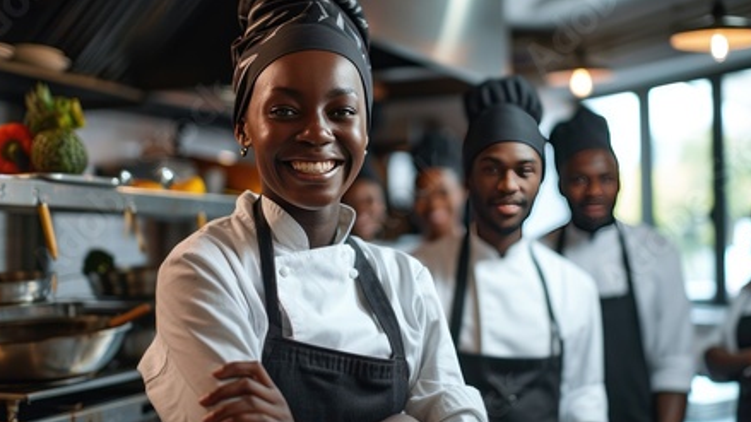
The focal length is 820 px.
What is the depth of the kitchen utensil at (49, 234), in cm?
144.3
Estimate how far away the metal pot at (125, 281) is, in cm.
182.1
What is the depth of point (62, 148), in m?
1.534
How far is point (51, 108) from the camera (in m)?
1.613
